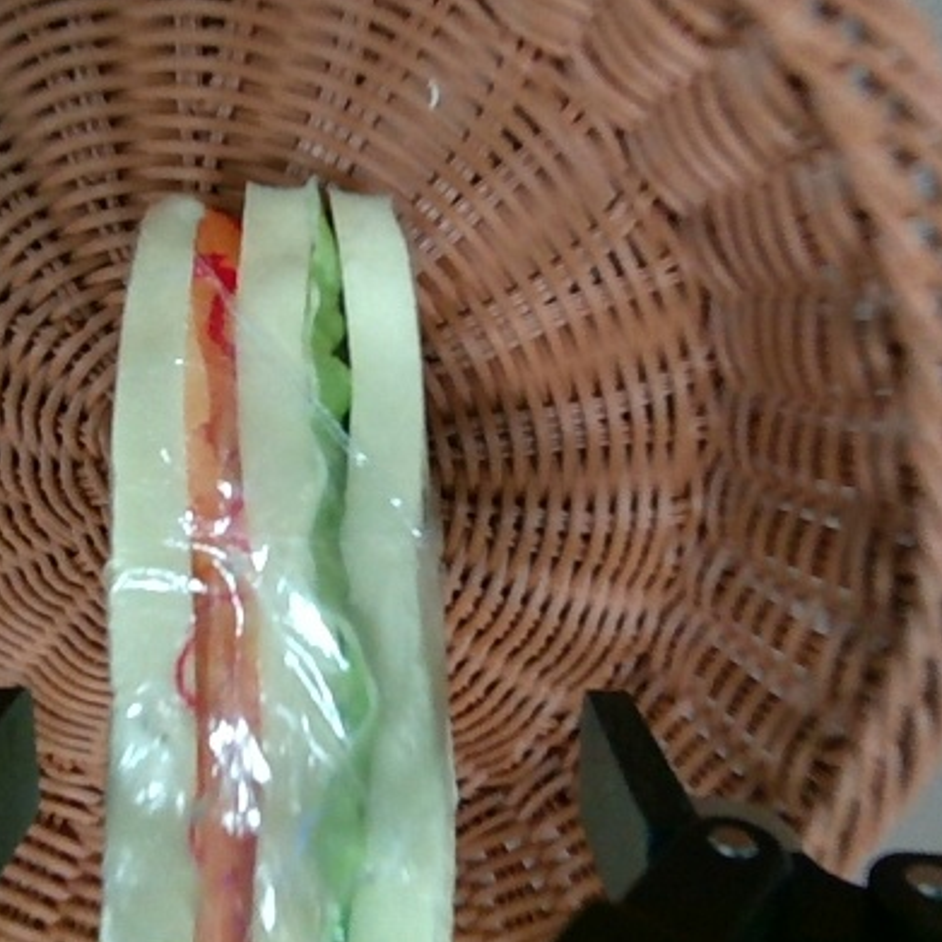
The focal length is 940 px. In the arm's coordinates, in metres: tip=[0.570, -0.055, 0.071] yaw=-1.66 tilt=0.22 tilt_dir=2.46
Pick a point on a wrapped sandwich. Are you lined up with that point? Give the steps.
Wrapped sandwich: at (278, 610)
Where the gripper would land: (315, 704)
Error right in the image ≈ -0.001 m
Error up in the image ≈ 0.030 m
Image right, in the arm's axes = (cos(yaw), sin(yaw)) = (cos(-1.66), sin(-1.66)) = (-0.089, -0.996)
Image up, in the arm's axes = (-sin(yaw), cos(yaw)) = (0.996, -0.089)
Move = error right × image right + error up × image up = -0.001 × (-0.089, -0.996) + 0.030 × (0.996, -0.089) = (0.030, -0.002) m
Goal = tip + move = (0.570, -0.055) + (0.030, -0.002) = (0.600, -0.057) m
Distance to move = √(0.030² + (-0.002)²) = 0.030 m
Lined up (within 0.02 m)? 0.030 ≥ 0.02, so no
